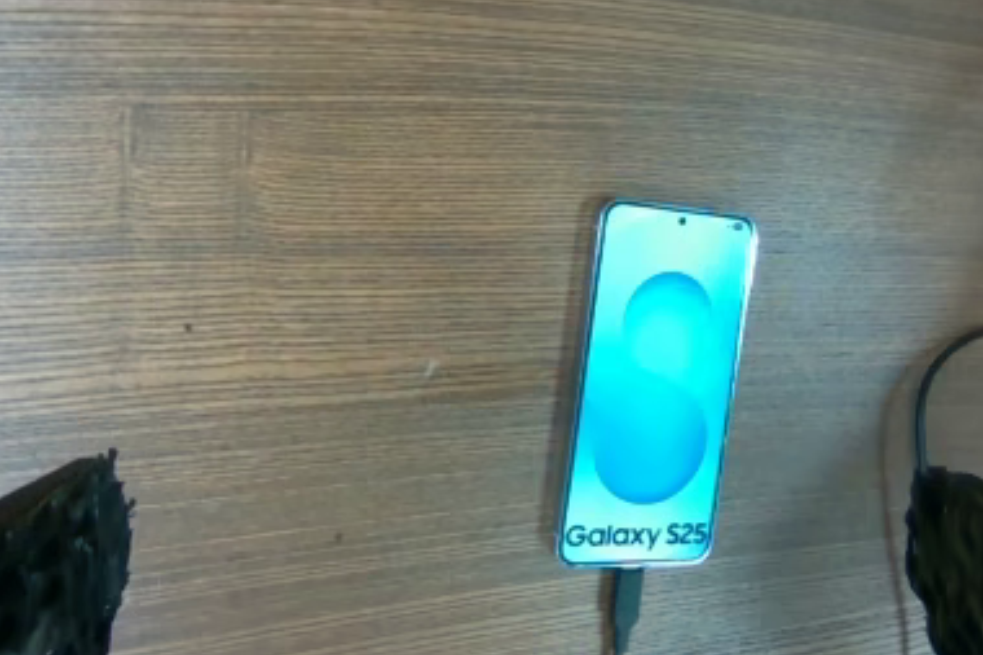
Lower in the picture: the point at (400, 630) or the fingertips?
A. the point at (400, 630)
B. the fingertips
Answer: A
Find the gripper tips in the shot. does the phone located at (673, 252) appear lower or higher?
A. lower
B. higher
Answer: B
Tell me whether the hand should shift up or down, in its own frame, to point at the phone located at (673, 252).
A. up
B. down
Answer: B
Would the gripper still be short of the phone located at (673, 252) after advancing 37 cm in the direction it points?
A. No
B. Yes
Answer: A
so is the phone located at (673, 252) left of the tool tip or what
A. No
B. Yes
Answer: A
